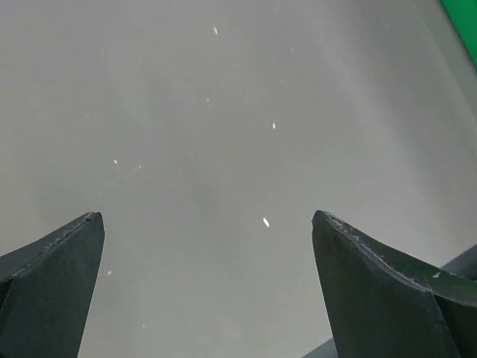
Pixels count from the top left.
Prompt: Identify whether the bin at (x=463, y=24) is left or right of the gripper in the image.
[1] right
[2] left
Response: 1

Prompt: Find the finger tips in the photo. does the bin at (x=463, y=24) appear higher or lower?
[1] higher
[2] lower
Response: 1

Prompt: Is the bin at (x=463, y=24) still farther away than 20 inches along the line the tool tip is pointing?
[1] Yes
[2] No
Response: 2

